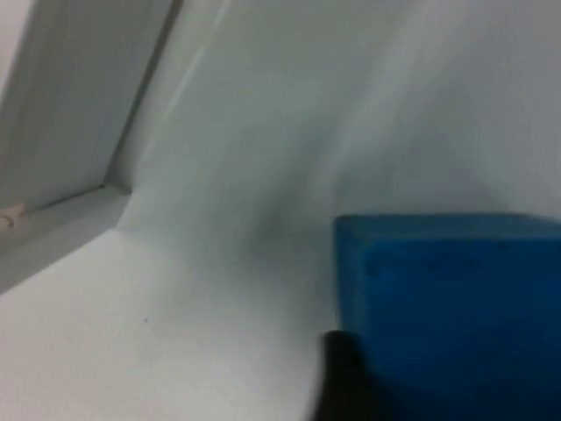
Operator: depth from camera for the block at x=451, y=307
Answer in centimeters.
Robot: Around 9.8cm.
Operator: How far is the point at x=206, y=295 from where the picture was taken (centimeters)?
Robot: 14.9cm, roughly.
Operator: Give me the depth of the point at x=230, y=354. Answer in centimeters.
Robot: 15.1cm, roughly.
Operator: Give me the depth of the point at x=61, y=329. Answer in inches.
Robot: 5.9in, roughly.
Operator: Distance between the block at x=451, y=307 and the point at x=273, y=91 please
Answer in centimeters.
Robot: Roughly 7.7cm.
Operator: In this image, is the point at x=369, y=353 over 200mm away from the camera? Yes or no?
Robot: no
